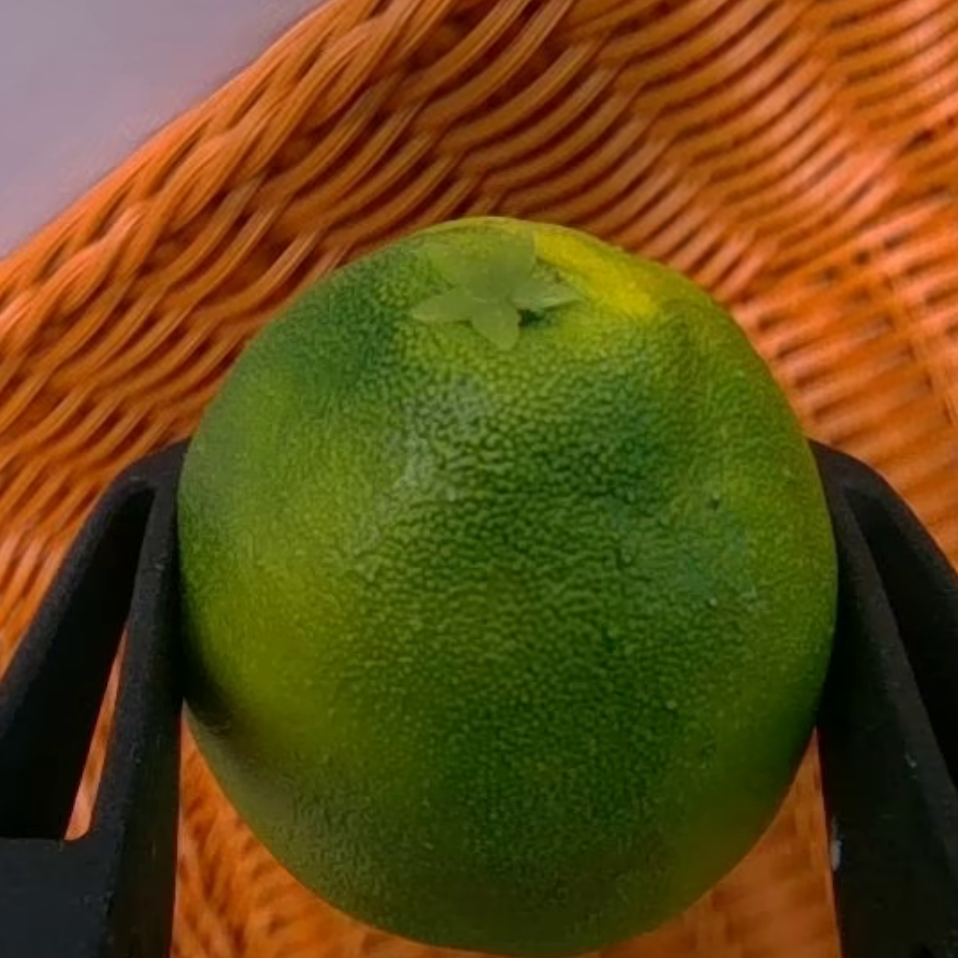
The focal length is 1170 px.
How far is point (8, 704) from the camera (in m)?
0.096
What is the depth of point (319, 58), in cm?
14.8
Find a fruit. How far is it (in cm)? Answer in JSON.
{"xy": [511, 536], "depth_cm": 8.9}
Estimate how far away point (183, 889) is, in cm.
24.0
